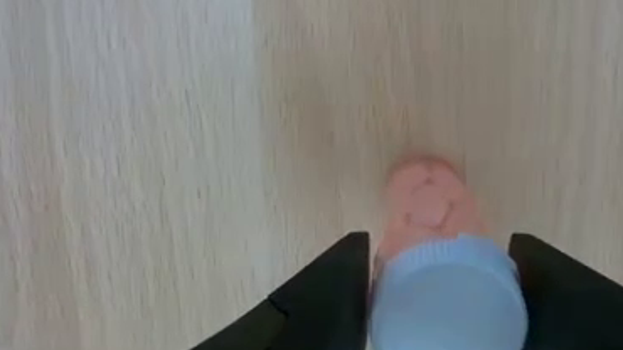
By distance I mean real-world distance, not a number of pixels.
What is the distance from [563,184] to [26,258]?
15.5cm

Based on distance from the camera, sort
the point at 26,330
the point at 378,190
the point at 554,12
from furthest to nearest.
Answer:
the point at 26,330 → the point at 378,190 → the point at 554,12

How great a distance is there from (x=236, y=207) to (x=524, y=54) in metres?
0.09

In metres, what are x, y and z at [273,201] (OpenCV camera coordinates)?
(-0.010, 0.007, 0.155)

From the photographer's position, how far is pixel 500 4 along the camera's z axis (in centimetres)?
13.2

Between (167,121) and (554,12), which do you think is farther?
(167,121)

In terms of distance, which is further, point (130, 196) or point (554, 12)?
point (130, 196)

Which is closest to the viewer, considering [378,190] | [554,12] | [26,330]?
[554,12]

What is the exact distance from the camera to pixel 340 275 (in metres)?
0.09

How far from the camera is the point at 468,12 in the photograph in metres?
0.13

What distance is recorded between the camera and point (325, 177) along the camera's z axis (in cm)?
15.2

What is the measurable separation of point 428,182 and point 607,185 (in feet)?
0.17

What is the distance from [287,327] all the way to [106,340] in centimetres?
12.5

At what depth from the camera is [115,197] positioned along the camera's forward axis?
160mm

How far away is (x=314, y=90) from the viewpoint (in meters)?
0.14

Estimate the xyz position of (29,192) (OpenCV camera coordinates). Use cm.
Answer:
(-7.7, 0.5, 16.3)

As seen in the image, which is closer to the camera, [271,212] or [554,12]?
[554,12]

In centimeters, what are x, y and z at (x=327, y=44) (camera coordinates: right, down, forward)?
(0.4, -3.4, 14.0)

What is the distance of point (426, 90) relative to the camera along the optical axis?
0.462 feet

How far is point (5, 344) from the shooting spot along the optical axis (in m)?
0.18

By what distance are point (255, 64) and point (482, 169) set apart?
0.219 feet

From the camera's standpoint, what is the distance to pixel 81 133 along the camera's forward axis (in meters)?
0.16

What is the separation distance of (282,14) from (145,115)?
0.05 metres
